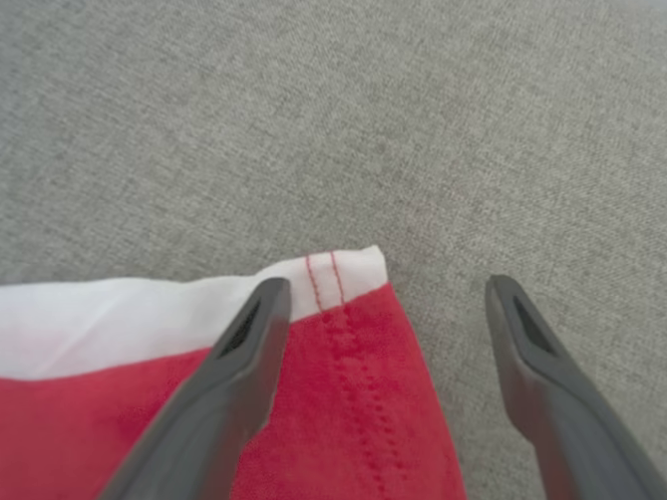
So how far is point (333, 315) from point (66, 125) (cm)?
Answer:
It's about 7.7 cm.
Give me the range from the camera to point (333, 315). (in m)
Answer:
Depth: 0.109 m.
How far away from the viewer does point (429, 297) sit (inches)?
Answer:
That's 4.3 in.
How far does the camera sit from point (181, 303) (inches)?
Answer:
Somewhere near 4.3 in.
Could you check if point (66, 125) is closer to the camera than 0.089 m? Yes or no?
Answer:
no
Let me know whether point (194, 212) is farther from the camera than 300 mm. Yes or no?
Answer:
no
